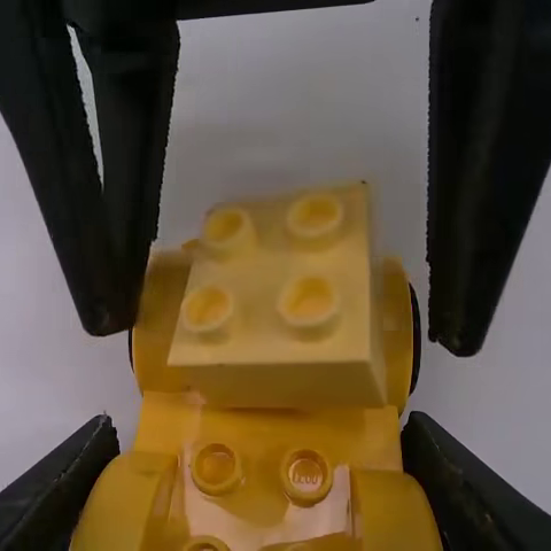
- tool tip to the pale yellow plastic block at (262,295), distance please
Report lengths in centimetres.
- about 3.7 centimetres
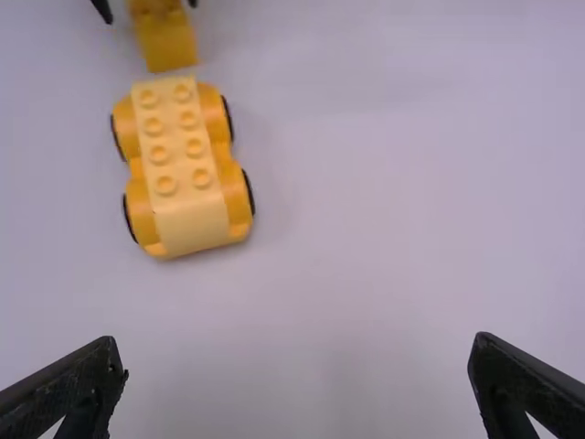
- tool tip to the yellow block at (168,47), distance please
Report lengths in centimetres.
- about 20.2 centimetres
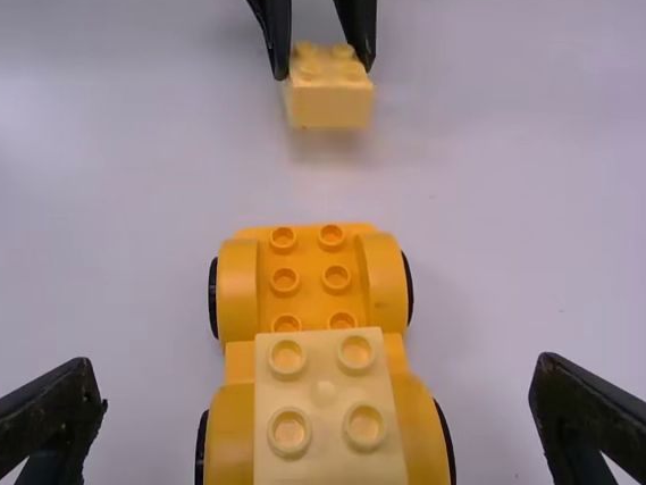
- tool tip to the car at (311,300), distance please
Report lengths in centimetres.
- about 4.3 centimetres
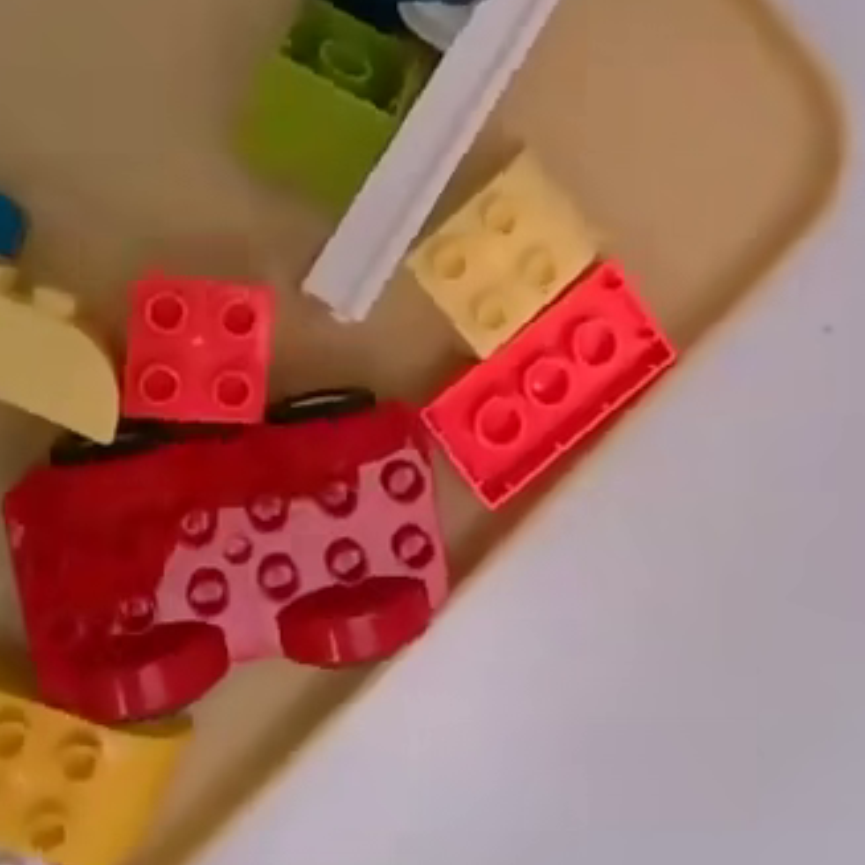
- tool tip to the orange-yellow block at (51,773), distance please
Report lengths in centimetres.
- about 17.4 centimetres
